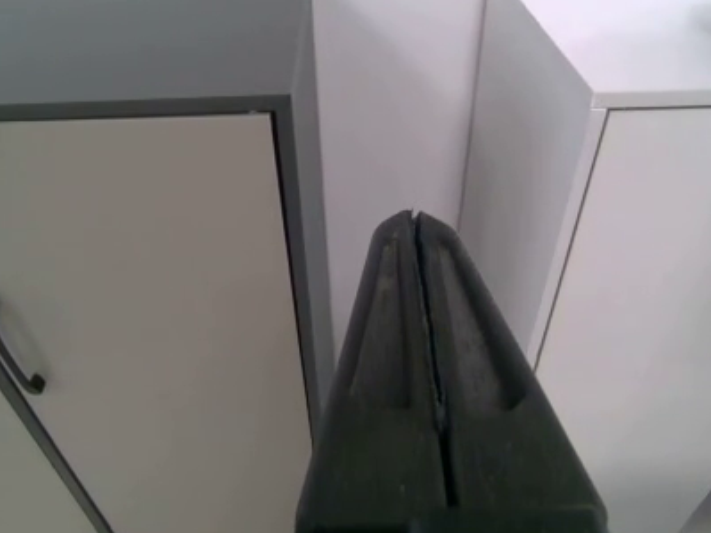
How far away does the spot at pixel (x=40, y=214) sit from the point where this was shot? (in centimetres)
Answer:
approximately 42.6 cm
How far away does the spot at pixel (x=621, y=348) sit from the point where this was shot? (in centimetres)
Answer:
approximately 52.3 cm
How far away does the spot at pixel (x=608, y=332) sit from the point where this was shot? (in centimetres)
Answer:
approximately 51.1 cm
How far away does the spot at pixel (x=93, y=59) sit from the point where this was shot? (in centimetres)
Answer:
approximately 44.1 cm
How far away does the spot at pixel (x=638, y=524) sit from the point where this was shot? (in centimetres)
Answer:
approximately 75.7 cm
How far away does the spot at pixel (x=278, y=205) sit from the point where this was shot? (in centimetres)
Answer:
approximately 42.8 cm
